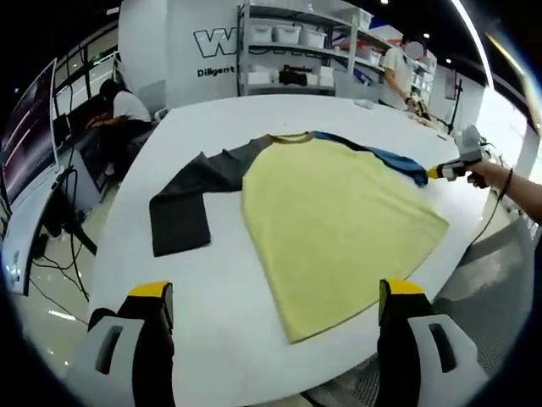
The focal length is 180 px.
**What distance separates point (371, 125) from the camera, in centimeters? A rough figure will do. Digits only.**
64

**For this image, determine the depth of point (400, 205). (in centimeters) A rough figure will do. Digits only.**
28

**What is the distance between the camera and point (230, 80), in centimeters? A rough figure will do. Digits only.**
206

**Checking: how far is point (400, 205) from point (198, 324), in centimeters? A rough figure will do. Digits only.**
37

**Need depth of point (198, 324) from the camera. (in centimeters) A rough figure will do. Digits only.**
14

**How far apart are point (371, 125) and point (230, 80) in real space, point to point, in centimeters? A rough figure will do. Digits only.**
225

